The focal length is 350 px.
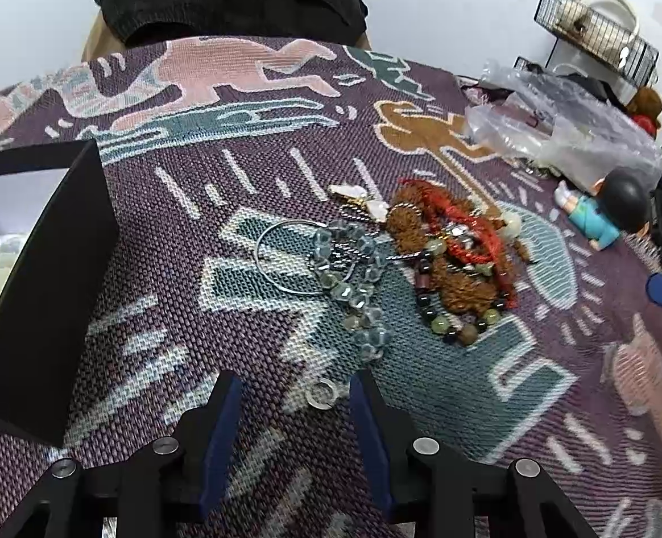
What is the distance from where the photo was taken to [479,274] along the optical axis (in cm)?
18.0

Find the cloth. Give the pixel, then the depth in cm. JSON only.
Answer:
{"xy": [267, 462], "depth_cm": 10.9}

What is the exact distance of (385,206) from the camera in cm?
21.5

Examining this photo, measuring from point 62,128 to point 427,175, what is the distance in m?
0.311

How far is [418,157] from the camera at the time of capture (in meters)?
0.277

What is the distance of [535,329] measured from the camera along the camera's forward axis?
0.182 meters

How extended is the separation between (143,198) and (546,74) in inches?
19.68

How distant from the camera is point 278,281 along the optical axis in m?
0.163

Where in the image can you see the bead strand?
(356, 285)

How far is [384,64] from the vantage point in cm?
41.5

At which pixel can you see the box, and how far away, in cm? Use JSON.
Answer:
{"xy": [51, 291], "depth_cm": 9.1}

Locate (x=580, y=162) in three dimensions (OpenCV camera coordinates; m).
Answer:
(0.255, -0.110, 0.277)

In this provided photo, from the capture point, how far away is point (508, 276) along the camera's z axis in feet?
0.591

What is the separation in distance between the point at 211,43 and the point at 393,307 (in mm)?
335

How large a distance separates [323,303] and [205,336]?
0.182ft

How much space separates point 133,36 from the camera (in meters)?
0.364

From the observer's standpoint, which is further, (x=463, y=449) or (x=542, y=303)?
(x=542, y=303)

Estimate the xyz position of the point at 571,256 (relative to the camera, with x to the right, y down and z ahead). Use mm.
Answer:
(205, -14, 247)

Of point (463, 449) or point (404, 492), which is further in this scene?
point (463, 449)

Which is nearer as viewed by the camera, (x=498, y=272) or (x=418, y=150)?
(x=498, y=272)
